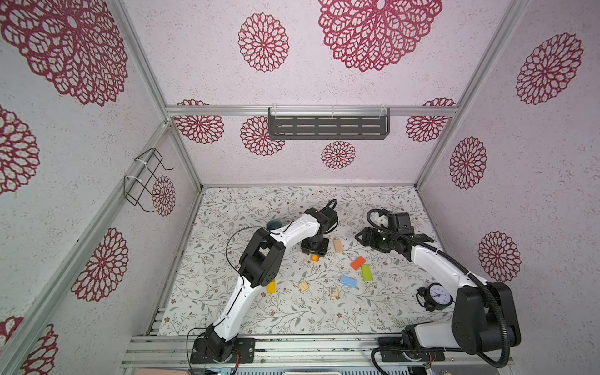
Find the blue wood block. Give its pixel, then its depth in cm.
(345, 280), 90.4 cm
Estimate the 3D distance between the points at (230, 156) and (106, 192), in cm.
55.8
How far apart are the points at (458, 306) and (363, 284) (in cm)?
46.4
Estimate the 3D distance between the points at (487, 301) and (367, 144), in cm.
80.0
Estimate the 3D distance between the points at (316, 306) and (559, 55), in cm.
100.4
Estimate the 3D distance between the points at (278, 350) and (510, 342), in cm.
61.3
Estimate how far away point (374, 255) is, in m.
0.98
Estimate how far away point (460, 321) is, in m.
0.46
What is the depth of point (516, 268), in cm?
72.9
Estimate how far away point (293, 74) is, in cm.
86.0
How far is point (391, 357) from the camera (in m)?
0.74
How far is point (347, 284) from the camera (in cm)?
89.1
